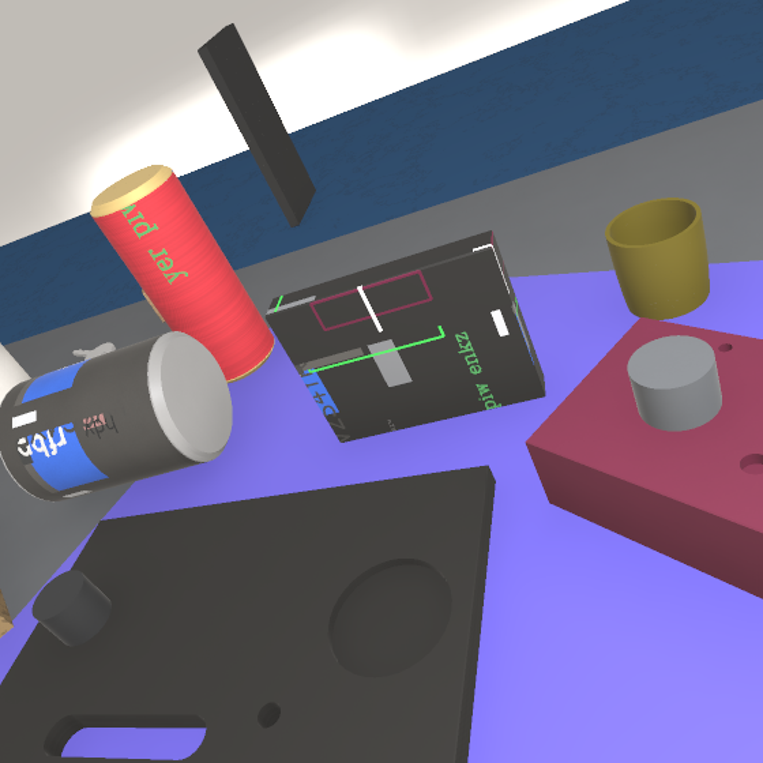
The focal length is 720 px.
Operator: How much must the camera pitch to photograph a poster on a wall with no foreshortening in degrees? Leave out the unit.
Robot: 33
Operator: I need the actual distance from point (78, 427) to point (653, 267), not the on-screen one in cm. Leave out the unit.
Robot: 29.5
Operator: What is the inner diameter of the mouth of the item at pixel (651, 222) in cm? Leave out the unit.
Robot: 3.8
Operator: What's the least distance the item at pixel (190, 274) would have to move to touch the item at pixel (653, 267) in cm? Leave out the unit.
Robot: 22.2
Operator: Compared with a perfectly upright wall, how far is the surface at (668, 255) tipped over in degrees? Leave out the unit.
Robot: 0
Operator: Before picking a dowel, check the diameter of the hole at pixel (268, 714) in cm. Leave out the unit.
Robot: 0.9
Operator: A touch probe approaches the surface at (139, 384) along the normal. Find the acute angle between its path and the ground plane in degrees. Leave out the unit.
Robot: 53
